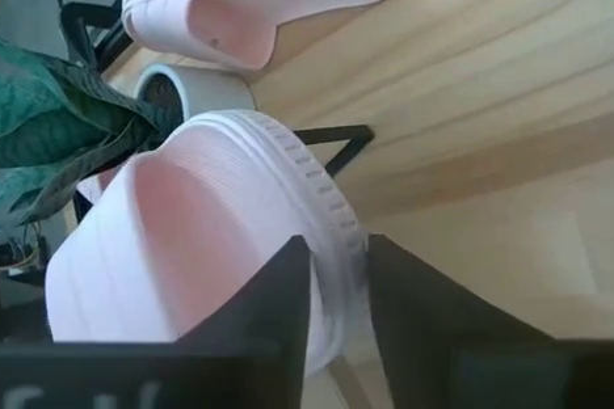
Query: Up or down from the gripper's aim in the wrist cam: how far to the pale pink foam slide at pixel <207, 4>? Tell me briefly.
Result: 2.6 inches up in the tool frame.
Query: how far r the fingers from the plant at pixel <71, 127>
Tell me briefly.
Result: 10.7 inches away.
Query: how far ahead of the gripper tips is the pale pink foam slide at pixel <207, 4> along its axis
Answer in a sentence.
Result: It's 9.1 inches.
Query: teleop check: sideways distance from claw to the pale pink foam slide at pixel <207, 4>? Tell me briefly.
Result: Roughly 3.1 inches left.
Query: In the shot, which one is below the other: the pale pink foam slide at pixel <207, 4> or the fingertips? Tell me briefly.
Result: The fingertips appear below the pale pink foam slide at pixel <207, 4> in the shot.
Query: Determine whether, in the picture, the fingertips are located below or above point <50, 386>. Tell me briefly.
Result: In the picture, the fingertips are above point <50, 386>.
